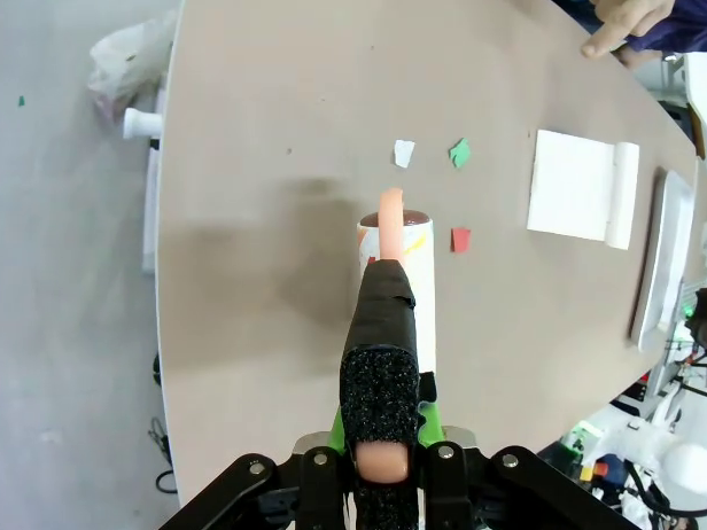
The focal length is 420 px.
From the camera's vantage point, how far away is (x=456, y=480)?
86 mm

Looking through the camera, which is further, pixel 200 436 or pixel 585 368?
pixel 585 368

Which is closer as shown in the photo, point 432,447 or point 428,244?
point 432,447

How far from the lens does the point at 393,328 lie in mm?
111

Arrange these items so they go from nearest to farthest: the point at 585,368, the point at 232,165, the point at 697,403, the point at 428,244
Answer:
1. the point at 428,244
2. the point at 232,165
3. the point at 585,368
4. the point at 697,403

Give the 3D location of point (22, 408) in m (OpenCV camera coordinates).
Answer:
(-0.894, 0.383, 0.818)

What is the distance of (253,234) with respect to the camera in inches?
9.67

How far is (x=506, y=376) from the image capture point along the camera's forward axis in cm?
43.5

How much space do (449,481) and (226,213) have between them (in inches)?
7.61

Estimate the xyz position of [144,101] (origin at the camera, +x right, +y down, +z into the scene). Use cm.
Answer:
(-50.4, -39.6, 86.5)

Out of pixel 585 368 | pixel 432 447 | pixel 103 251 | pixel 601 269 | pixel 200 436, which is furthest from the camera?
pixel 103 251

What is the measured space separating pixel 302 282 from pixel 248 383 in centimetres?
7.7

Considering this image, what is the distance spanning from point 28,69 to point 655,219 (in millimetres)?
1368

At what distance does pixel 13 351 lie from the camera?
0.793 metres

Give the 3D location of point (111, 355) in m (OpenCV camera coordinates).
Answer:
(-0.632, 0.233, 0.947)

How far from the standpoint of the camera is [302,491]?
0.279 ft

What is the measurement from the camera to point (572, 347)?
1.709 feet

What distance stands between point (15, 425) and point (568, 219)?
1.313 meters

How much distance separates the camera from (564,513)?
0.072 metres

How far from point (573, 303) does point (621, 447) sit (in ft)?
2.178

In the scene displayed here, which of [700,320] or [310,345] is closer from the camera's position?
[310,345]

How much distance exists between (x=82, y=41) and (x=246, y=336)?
3.116ft

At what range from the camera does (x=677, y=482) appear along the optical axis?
63.7 centimetres
